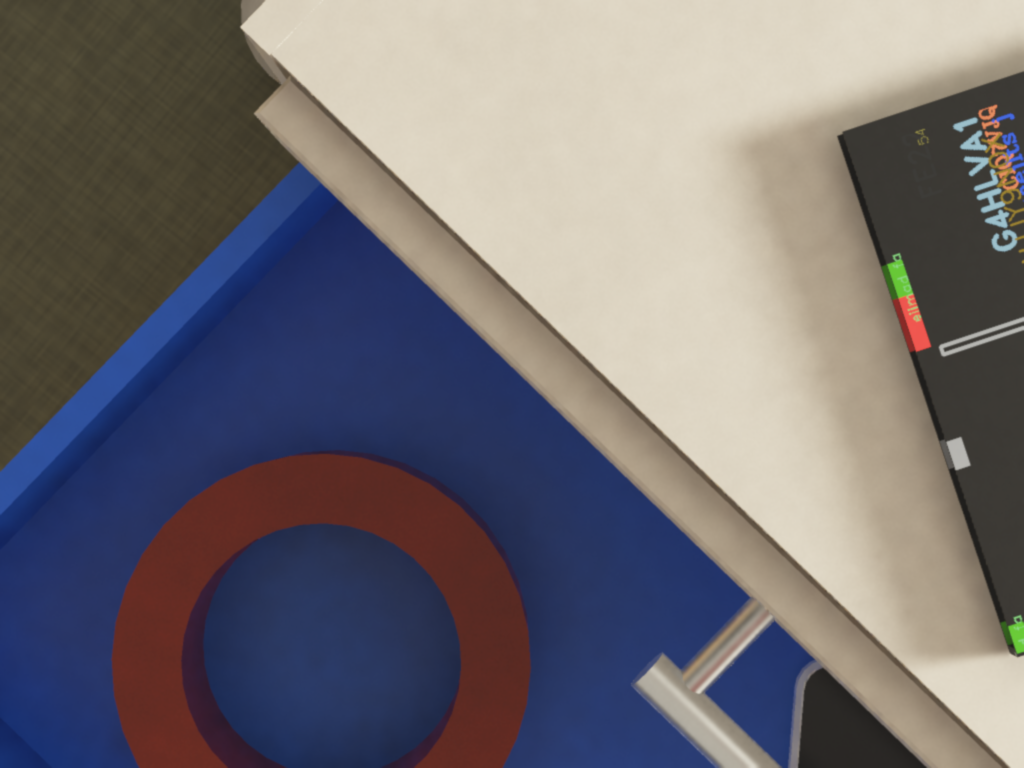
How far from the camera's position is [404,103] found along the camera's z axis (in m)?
0.54

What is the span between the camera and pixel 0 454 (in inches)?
39.19

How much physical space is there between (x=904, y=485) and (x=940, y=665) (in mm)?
40

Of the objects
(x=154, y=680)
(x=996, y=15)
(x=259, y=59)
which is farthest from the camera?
(x=259, y=59)

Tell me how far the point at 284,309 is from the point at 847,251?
0.735 ft

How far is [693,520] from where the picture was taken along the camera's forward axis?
553mm

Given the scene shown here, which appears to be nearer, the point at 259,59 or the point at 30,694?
the point at 30,694

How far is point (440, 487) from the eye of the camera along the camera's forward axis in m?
0.69

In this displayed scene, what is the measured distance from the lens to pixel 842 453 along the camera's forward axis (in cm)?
54.3

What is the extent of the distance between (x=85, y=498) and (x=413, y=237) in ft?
0.67

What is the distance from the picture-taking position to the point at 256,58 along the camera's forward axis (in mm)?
957

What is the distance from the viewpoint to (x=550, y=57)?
0.54 metres

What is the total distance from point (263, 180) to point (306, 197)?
1.129ft

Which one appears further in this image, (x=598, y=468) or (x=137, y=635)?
(x=598, y=468)

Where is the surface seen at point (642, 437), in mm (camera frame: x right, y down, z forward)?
(29, 12, 554)

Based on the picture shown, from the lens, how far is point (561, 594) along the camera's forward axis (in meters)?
0.72

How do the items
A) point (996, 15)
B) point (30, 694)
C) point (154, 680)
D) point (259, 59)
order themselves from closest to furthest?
point (996, 15) → point (154, 680) → point (30, 694) → point (259, 59)

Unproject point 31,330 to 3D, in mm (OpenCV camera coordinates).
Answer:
(-194, -22, 996)

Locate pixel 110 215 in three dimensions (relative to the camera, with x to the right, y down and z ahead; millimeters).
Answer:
(-162, -68, 996)

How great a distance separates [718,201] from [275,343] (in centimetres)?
21.0

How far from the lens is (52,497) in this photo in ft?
2.35

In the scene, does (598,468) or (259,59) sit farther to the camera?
(259,59)

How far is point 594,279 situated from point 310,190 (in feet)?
0.45
